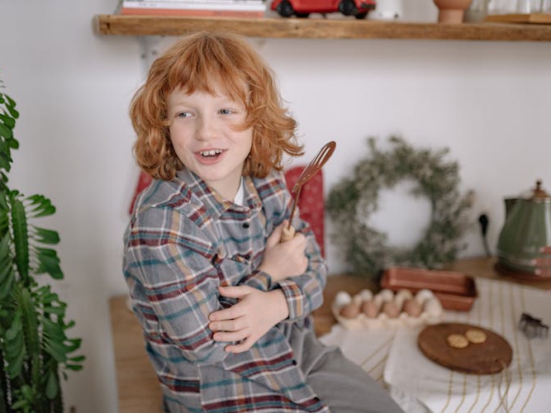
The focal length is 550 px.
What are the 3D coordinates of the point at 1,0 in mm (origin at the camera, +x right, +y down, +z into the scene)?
(-634, -476, 1262)

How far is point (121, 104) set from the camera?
4.64 ft

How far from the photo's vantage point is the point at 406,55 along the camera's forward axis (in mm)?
1615

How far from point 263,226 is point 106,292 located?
2.22 ft

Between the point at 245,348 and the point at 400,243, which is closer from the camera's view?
the point at 245,348

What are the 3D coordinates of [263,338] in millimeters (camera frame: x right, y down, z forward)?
(-23, 245, 1023)

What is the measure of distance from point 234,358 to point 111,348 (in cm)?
71

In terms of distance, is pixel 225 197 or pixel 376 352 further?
pixel 376 352

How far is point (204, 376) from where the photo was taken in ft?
3.15

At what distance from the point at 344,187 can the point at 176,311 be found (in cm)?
82

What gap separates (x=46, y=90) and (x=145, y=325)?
0.68 m

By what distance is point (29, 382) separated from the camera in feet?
3.66

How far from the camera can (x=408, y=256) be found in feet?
5.34

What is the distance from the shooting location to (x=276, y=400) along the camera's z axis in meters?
0.97

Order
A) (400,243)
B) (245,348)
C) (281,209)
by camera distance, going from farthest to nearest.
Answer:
(400,243)
(281,209)
(245,348)

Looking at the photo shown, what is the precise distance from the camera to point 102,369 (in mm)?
1563

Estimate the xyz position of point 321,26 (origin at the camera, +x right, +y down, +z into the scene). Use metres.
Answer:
(0.11, -0.41, 1.26)

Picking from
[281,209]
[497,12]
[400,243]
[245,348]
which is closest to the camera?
[245,348]

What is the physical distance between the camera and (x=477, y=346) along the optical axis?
1204mm

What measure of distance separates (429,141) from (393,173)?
208 mm

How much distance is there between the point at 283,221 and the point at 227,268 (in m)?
0.18

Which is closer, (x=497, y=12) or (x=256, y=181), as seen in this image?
(x=256, y=181)

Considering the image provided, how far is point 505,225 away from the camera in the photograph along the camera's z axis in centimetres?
159
